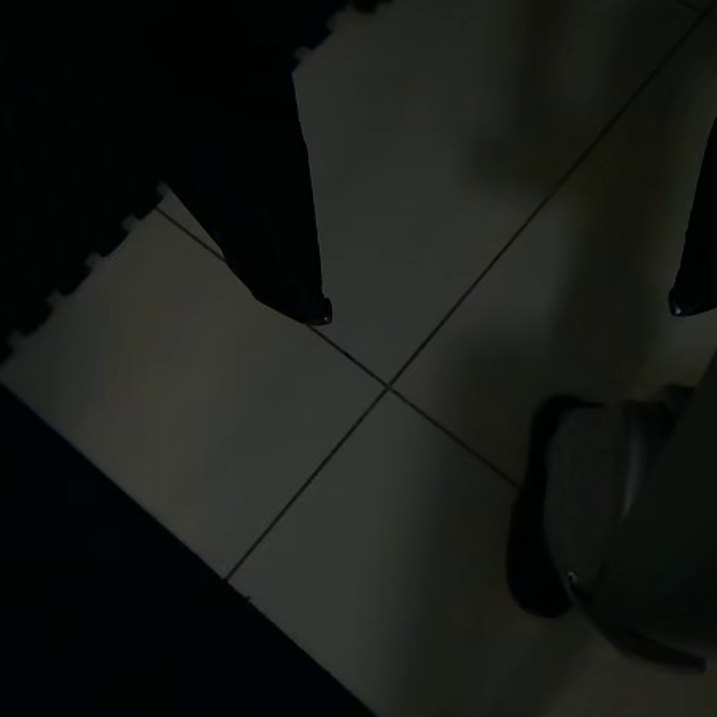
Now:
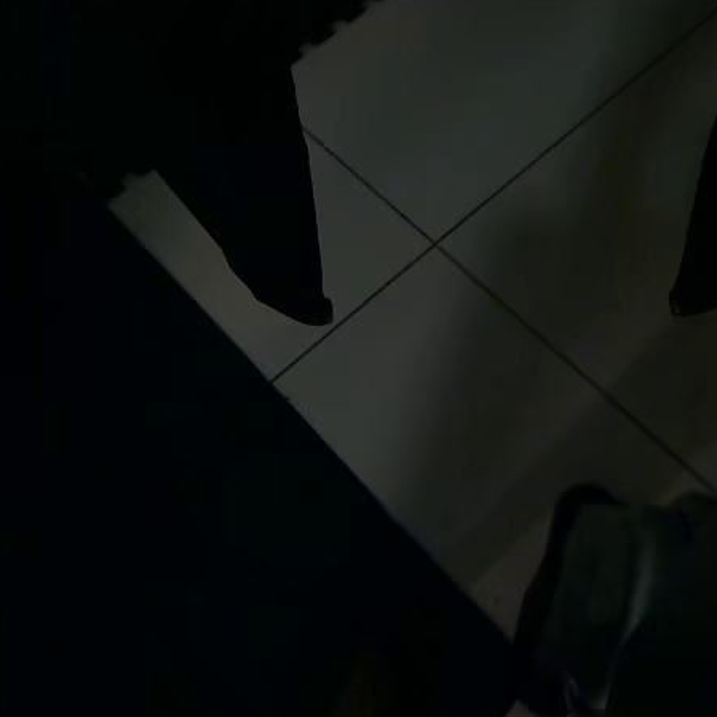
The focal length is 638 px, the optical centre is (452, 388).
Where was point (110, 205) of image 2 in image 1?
[0, 373]
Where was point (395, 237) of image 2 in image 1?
[342, 381]
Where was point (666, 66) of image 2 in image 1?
[617, 139]
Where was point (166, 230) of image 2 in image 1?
[73, 400]
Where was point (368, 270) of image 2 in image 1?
[316, 427]
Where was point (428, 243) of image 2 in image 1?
[381, 387]
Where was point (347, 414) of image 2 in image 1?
[318, 607]
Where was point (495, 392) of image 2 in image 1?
[479, 559]
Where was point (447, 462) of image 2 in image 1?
[438, 650]
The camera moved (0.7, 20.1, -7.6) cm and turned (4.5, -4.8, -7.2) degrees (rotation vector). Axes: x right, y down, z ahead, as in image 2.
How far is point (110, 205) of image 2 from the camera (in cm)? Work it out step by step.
Same point in image 1: (0, 373)
Lens distortion: small
Corrected for the turn = (0, 373) rotated by (-4.5, 4.8, 7.2) degrees = (79, 372)
Disparity in y = 372 - 205 = 167 px
Pixels from centre = 372 - 388 = -16 px
Depth = (focal length * move down - pixels from centre * move ahead) / disparity = (638 * 20.1 - (-16) * (-7.6)) / 167 = (12823.8 - 121.6) / 167 = 12702.2 / 167 = 76.1 cm
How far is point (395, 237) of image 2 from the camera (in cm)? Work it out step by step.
Same point in image 1: (342, 381)
Lens distortion: small
Corrected for the turn = (342, 381) rotated by (-4.5, 4.8, 7.2) degrees = (395, 421)
Disparity in y = 421 - 237 = 184 px
Pixels from centre = 421 - 388 = 33 px
Depth = (focal length * move down - pixels from centre * move ahead) / disparity = (638 * 20.1 - 33 * (-7.6)) / 184 = (12823.8 - (-250.8)) / 184 = 13074.6 / 184 = 71.1 cm
